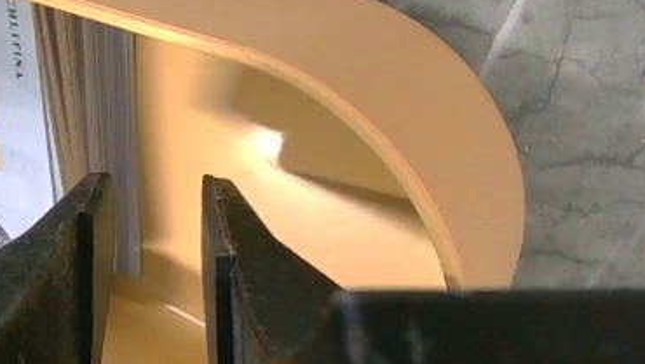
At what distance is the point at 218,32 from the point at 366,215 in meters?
0.061

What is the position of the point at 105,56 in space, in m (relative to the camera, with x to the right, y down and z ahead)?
(-0.048, -0.027, 0.160)

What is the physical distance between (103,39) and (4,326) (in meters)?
0.098

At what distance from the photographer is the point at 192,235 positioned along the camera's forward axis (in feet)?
0.599

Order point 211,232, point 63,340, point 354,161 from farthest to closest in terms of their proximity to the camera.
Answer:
point 354,161 → point 211,232 → point 63,340

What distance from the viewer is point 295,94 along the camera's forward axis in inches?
6.05

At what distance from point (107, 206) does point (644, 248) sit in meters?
0.092

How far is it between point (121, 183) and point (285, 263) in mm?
93

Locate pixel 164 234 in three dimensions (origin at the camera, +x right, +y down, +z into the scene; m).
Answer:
(-0.039, 0.013, 0.187)

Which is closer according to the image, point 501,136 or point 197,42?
point 197,42

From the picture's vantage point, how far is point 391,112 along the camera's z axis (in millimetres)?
106

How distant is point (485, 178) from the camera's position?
11.9 cm

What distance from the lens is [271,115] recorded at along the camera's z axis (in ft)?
0.519

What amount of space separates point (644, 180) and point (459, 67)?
34 millimetres

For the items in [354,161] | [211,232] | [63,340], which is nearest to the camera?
[63,340]

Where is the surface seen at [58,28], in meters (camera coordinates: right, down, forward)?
(-0.054, -0.031, 0.146)

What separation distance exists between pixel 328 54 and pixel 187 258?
0.091m

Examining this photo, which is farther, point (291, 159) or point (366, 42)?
point (291, 159)

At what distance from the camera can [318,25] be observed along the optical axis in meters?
0.118

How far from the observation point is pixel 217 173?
172mm

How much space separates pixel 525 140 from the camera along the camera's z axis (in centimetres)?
13.9

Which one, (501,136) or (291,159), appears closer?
(501,136)

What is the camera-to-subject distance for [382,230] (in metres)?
0.158
